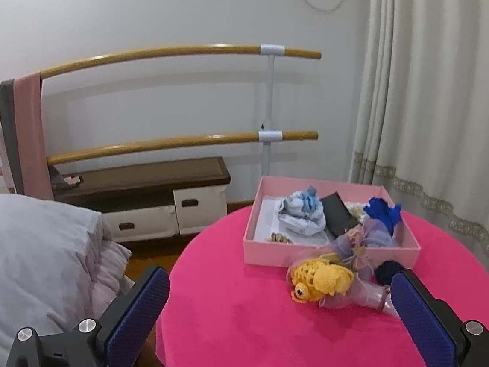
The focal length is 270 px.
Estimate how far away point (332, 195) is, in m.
0.576
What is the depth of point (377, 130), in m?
1.588
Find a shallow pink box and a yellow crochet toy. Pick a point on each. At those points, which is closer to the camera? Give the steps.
Shallow pink box: at (276, 254), depth ~ 43.1 cm
Yellow crochet toy: at (319, 277), depth ~ 34.8 cm
Comparison: 34.8 < 43.1
Closer to the camera: yellow crochet toy
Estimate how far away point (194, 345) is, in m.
0.291
